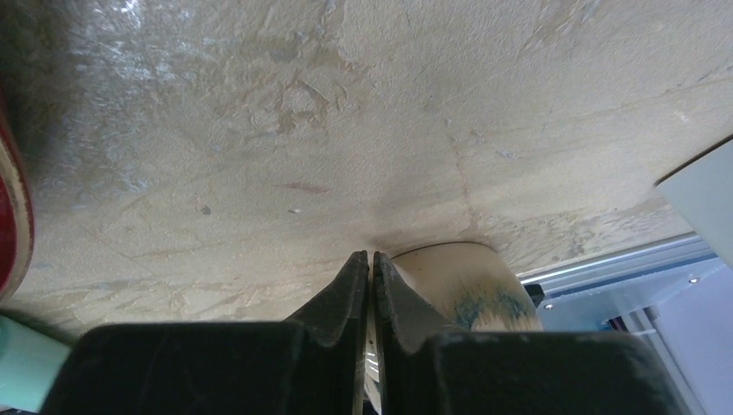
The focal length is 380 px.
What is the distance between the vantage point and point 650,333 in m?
0.480

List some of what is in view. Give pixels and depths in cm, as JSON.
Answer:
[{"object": "mug", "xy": [471, 281], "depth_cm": 17.9}]

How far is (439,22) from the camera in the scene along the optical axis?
8.4cm

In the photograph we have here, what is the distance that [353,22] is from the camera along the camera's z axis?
8.0 centimetres

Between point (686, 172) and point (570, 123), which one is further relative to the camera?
point (686, 172)

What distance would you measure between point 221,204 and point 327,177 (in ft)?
0.123

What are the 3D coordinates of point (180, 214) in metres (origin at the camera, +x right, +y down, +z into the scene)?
(-0.067, 0.001, 0.129)

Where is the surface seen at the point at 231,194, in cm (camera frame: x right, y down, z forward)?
(-4.7, -0.6, 12.5)

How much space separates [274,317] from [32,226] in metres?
0.189

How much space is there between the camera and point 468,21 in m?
0.086

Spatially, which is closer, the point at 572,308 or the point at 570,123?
the point at 570,123

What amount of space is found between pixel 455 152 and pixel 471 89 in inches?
1.11

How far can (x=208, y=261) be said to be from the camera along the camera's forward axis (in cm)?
16.3

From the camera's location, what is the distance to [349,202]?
0.144 m

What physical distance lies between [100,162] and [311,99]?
0.060 metres

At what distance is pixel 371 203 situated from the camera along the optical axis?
0.485ft

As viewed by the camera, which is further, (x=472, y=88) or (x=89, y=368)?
(x=472, y=88)

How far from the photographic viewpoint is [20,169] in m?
0.064
